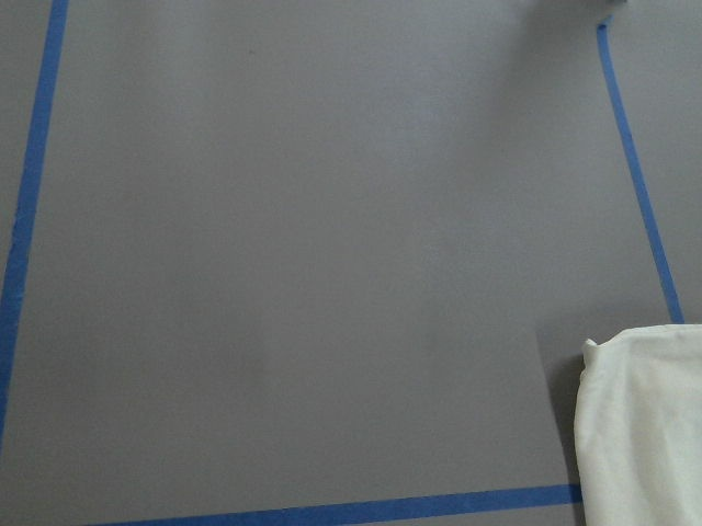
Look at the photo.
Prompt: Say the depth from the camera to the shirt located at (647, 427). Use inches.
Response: About 11.1 inches from the camera.

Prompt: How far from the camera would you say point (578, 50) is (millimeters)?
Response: Its depth is about 401 millimeters.

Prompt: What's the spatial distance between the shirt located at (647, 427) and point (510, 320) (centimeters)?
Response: Around 9.3 centimeters.

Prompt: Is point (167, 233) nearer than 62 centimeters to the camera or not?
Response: yes

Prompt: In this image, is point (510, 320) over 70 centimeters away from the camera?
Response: no

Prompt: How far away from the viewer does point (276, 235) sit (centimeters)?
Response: 30.0 centimeters, roughly.

